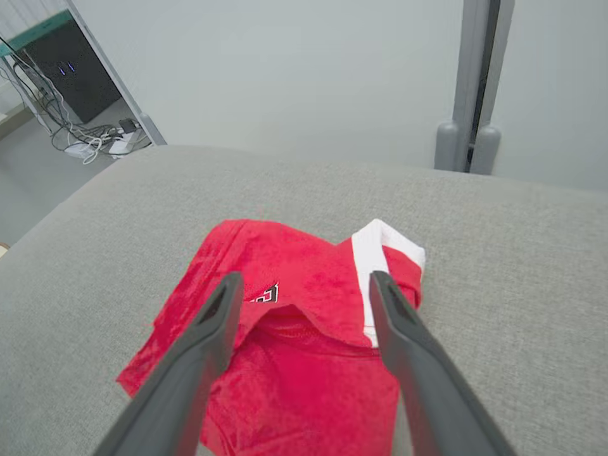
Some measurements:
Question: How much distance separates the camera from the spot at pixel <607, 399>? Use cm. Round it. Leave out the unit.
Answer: 16

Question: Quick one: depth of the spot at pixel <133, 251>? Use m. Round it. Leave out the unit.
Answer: 0.36

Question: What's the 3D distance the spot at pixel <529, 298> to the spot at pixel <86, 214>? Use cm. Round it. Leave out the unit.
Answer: 55

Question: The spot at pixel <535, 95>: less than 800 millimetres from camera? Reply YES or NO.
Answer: YES

